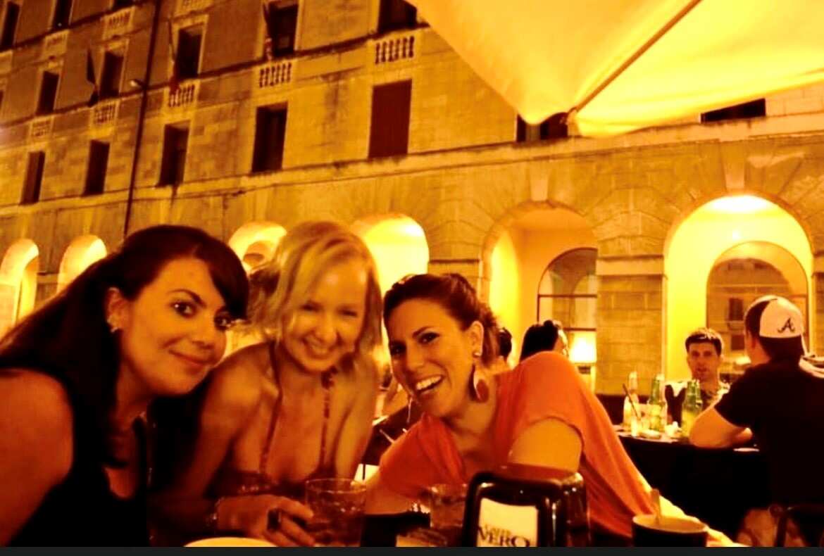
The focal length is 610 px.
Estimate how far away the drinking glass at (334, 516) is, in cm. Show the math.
Opposite edges: (334, 478), (334, 546)
True size ≈ 17.2 cm
Apparent size = 546 − 478 = 68 px
Depth = focal length × true size / apparent size = 610 × 17.2 / 68 = 154.3 cm
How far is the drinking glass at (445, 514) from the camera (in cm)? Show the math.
Opposite edges: (450, 484), (448, 545)
True size ≈ 15.1 cm
Apparent size = √((450 − 448)² + (545 − 484)²) = 61 px
Depth = focal length × true size / apparent size = 610 × 15.1 / 61 = 151.0 cm
